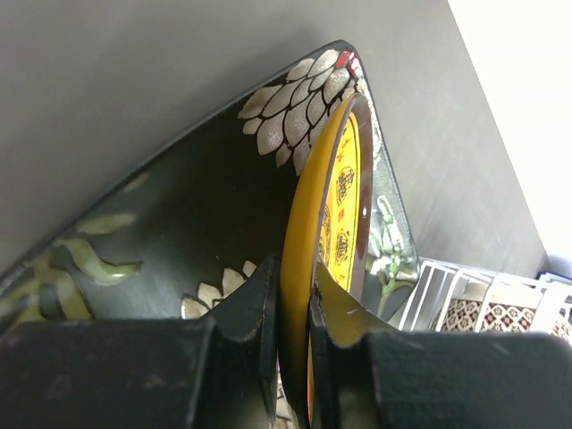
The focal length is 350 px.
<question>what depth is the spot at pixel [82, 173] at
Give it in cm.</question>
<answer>13.4cm</answer>
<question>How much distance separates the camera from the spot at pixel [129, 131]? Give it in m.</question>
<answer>0.141m</answer>
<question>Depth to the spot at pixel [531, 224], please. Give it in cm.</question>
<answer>48.3cm</answer>
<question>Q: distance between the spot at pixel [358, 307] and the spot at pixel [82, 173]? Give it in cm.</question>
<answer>11.6cm</answer>
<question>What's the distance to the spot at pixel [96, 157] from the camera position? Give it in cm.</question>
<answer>13.6cm</answer>
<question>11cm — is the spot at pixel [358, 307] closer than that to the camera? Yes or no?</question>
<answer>Yes</answer>
